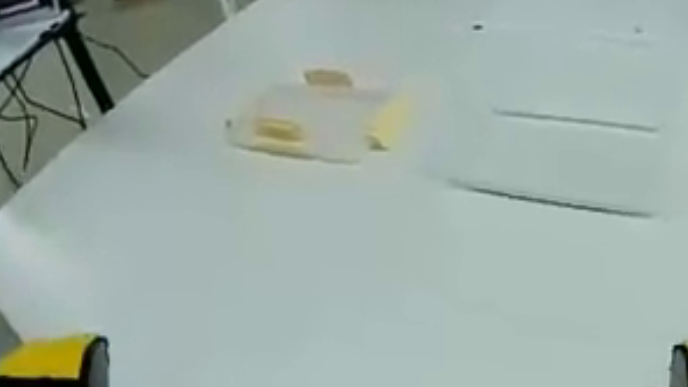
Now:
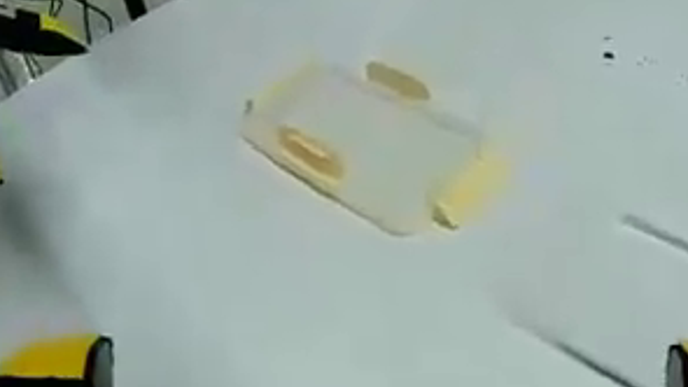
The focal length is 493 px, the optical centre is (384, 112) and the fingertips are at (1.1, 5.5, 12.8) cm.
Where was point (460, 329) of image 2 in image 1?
[403, 197]
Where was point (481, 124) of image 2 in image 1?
[391, 89]
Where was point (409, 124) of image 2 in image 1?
[341, 102]
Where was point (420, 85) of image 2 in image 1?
[345, 76]
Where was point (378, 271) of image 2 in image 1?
[341, 183]
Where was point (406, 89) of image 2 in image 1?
[336, 82]
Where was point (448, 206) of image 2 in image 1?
[381, 136]
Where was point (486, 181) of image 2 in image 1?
[402, 115]
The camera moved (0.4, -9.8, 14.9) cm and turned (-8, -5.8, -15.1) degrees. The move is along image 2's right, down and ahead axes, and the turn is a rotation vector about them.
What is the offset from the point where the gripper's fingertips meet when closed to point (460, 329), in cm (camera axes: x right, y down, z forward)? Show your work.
In image 1: (403, 197)
Lens distortion: too large to triangulate
Estimated depth: about 24.4 cm
Right of the camera: about 4.1 cm
Down from the camera: about 11.7 cm
From the fingertips = (right, down, depth) - fingertips = (4.1, 11.7, 24.4) - (1.1, 5.5, 12.8) = (3.0, 6.2, 11.6) cm
Between the fingers? no
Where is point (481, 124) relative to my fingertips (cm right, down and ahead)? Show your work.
In image 1: (391, 89)
Lens distortion: small
With the camera's turn undone = (391, 89) rotated by (8, 5.8, 15.1) degrees = (456, 29)
Parallax in y = 29 - 124 = -95 px
Pixels from centre = 29 - 112 = -83 px
Depth = (focal length * move down - pixels from centre * move ahead) / parallax = (493 * (-9.8) - (-83) * 14.9) / (-95) = (-4831.4 - (-1236.7)) / (-95) = -3594.7 / (-95) = 37.8 cm
Right of the camera = (x - centre x) * depth / focal length = (481 - 384) * 37.8 / 493 = 7.4 cm
Down from the camera = (y - centre y) * depth / focal length = (124 - 112) * 37.8 / 493 = 0.9 cm
From the fingertips = (right, down, depth) - fingertips = (7.4, 0.9, 37.8) - (1.1, 5.5, 12.8) = (6.3, -4.6, 25.0) cm
Between the fingers? no
